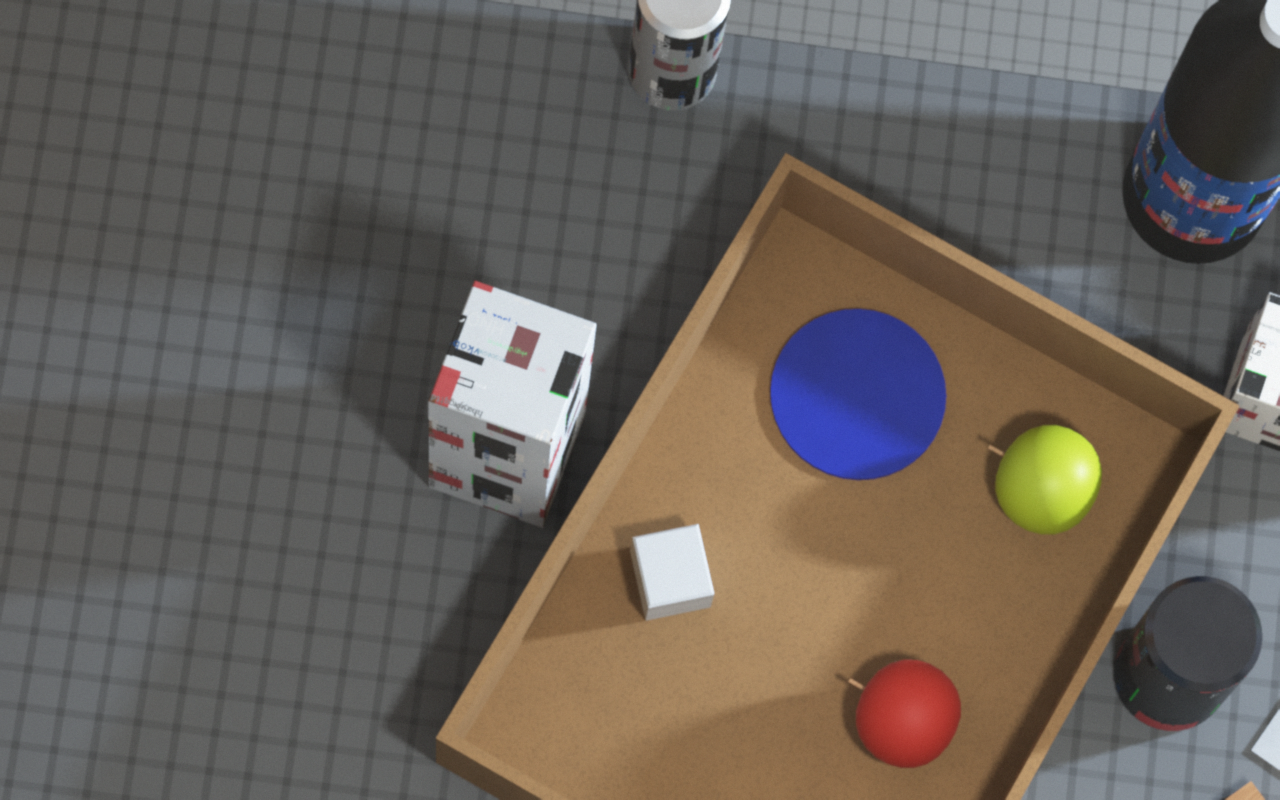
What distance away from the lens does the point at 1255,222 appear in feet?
8.366

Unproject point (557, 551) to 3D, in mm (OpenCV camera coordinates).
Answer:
(-47, 86, 2463)

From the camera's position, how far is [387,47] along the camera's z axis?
2618 mm

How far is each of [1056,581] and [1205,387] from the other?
0.145 meters

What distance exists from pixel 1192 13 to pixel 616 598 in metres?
1.130

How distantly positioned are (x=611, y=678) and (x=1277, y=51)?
533 millimetres

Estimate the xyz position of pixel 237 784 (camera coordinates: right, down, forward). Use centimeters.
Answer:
(-23.1, 22.0, 249.6)

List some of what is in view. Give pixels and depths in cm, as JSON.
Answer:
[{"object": "block", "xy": [671, 572], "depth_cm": 249.9}, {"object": "box", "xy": [509, 403], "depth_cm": 236.2}]

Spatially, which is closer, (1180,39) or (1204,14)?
(1204,14)

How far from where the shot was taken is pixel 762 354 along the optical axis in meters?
2.574

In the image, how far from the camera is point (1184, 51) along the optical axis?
7.895 feet

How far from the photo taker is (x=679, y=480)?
2552 mm

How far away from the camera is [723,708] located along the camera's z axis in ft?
8.259

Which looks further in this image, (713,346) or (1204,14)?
(713,346)

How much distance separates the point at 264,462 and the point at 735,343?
286 mm

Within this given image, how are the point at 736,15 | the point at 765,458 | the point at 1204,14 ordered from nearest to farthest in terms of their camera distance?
the point at 1204,14
the point at 765,458
the point at 736,15

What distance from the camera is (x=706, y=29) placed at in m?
2.490

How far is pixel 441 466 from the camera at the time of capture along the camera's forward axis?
8.165 ft
